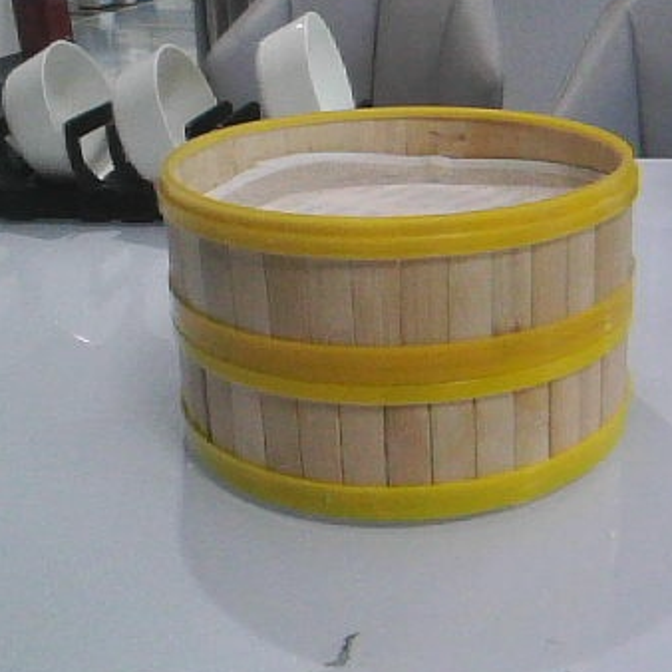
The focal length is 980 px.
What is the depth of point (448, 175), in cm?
55.4
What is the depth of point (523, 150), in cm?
53.8
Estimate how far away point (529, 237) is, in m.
0.373
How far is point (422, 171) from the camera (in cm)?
55.6
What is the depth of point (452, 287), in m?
0.369
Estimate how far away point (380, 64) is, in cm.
157.6
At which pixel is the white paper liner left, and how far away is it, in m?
(336, 181), 0.541 m
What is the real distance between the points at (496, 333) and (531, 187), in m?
0.172
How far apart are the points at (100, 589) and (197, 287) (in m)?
0.123
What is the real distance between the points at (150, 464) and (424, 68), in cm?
118.5
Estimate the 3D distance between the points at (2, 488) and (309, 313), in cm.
17.4
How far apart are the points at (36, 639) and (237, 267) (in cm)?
15.1
